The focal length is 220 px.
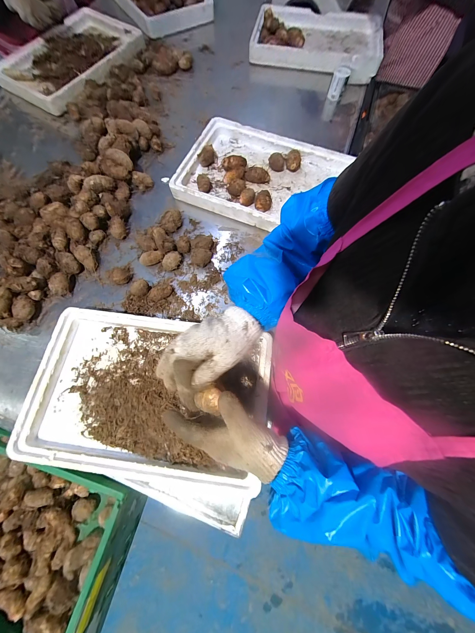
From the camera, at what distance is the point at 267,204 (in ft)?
1.920

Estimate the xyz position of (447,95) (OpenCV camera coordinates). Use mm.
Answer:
(144, -152, 153)

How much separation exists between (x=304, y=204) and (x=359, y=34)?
113.2 centimetres

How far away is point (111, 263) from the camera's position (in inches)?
22.71

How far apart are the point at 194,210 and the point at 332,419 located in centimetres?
61.5

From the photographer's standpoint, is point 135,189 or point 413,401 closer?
point 413,401

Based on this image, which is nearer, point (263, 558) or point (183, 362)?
point (183, 362)

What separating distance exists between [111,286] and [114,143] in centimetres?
38.8

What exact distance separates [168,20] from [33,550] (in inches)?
62.92

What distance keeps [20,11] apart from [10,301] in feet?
2.789

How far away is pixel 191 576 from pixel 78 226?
4.650 ft

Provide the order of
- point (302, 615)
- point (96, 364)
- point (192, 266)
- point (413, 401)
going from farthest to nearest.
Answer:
point (302, 615) > point (192, 266) > point (96, 364) > point (413, 401)

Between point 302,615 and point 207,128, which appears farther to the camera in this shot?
point 302,615

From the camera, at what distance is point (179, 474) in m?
0.397

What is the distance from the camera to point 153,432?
435mm

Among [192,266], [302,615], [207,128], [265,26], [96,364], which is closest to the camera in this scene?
[96,364]

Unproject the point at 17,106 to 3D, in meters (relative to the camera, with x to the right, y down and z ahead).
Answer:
(-0.700, -0.668, 0.704)

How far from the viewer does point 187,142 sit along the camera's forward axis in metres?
0.700

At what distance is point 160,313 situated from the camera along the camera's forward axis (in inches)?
21.07

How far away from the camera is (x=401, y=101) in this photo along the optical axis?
737 mm

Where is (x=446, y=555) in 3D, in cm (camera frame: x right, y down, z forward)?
(19.3, 22.1, 20.4)

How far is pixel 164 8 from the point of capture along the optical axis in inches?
29.87

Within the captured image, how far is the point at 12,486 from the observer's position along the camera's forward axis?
0.528 metres
